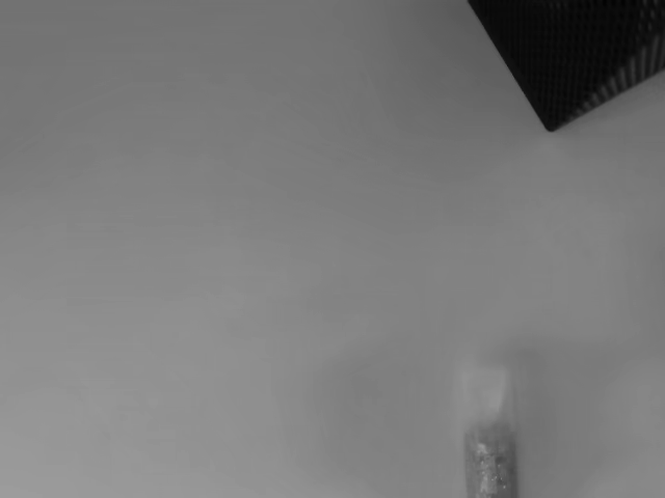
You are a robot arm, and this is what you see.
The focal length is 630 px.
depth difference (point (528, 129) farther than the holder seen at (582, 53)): 0.039 m
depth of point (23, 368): 0.192 m
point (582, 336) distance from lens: 0.196 m
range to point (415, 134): 0.205 m
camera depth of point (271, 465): 0.190 m
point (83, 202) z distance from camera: 0.200 m
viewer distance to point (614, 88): 0.187 m
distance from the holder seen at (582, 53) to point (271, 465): 0.145 m
